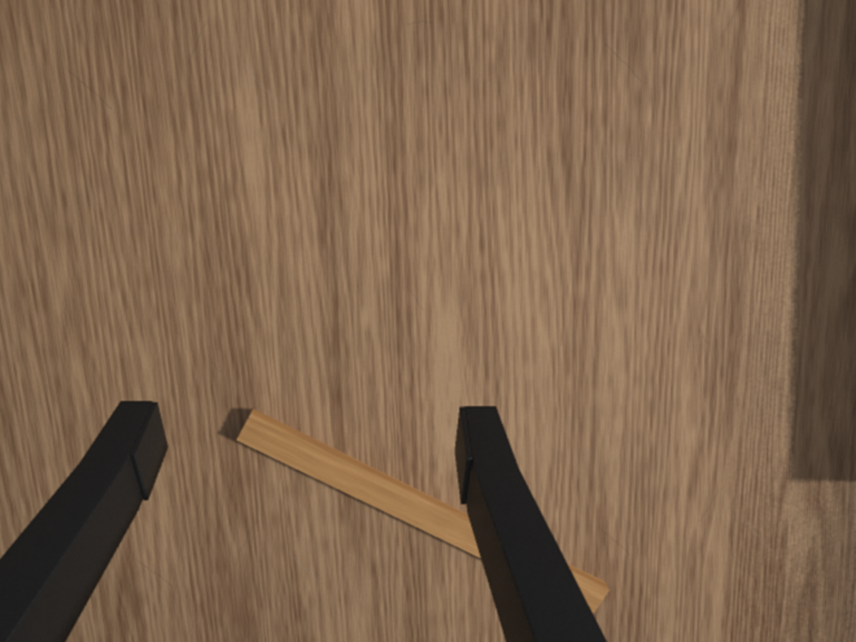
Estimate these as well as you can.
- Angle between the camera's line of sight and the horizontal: 75°
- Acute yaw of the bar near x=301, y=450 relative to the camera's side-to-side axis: 29°
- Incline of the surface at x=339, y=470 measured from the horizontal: 0°
